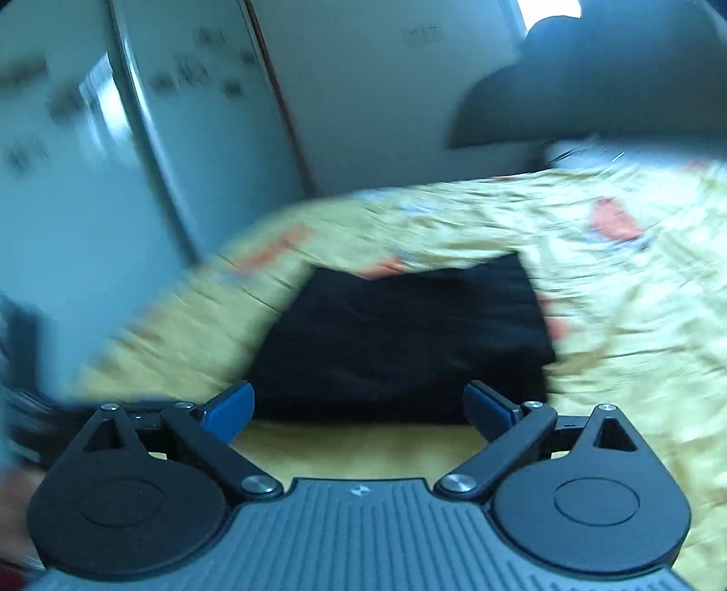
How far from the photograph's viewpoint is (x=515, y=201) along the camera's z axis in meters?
0.548

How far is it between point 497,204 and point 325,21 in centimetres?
133.8

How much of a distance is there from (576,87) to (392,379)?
142.7 centimetres

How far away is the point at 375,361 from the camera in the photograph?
267 millimetres

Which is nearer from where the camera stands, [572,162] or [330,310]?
[330,310]

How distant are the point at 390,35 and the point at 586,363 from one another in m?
1.508

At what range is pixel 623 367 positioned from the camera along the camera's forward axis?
0.207 m

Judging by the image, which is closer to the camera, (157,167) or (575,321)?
(575,321)

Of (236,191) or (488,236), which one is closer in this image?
(488,236)

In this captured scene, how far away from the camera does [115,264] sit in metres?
0.814

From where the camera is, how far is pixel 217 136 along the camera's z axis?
3.692 ft

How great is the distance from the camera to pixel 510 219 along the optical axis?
1.570 ft

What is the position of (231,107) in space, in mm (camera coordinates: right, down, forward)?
(-545, -830, 1179)

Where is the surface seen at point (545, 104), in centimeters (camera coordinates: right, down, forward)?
(74.1, -80.6, 104.5)

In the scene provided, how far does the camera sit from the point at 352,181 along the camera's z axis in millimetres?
1609

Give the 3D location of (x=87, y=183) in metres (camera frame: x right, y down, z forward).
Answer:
(-0.795, -0.352, 0.699)

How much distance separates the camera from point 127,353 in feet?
1.449

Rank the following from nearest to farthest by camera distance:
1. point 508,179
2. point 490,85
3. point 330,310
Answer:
point 330,310 → point 508,179 → point 490,85

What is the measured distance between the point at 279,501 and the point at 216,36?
65.93 inches

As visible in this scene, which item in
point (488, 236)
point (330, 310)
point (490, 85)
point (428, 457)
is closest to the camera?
point (428, 457)

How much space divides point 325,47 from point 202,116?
2.205 ft

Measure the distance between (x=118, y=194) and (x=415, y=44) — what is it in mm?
1275

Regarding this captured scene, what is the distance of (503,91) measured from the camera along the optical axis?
108.9 cm
